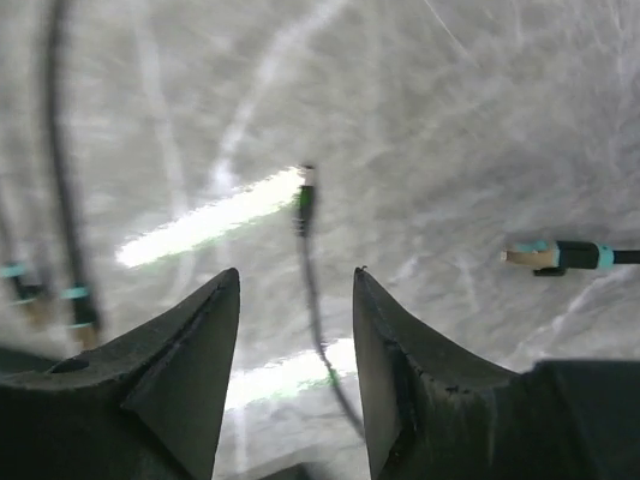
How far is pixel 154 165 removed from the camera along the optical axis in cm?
24.9

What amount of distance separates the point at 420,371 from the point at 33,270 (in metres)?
0.277

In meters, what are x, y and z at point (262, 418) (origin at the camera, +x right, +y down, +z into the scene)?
(-0.032, 0.098, 0.263)

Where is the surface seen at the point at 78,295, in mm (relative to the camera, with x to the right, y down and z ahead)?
(-140, 32, 271)

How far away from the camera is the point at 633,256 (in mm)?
199

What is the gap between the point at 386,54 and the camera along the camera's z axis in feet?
0.705

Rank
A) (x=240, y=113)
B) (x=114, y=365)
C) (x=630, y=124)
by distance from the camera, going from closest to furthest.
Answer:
(x=114, y=365) → (x=630, y=124) → (x=240, y=113)

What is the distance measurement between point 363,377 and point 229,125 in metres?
0.160

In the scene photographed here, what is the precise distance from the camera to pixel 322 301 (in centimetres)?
24.3

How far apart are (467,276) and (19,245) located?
25.5cm

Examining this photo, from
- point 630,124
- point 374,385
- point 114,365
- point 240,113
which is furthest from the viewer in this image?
point 240,113

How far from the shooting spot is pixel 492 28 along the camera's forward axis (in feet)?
0.668

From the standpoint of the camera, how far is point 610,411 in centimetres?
3.2

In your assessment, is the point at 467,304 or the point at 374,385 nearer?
the point at 374,385

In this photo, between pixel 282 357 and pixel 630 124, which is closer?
pixel 630 124

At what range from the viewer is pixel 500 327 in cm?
22.7

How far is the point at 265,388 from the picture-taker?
25.9 cm

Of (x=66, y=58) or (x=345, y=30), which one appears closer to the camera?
(x=345, y=30)

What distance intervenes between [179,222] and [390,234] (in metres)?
0.112

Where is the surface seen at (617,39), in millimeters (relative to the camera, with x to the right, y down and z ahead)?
(124, -84, 195)

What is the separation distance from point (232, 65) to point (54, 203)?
0.132 meters

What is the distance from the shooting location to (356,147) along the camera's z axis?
0.739 ft

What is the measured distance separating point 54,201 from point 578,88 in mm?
274
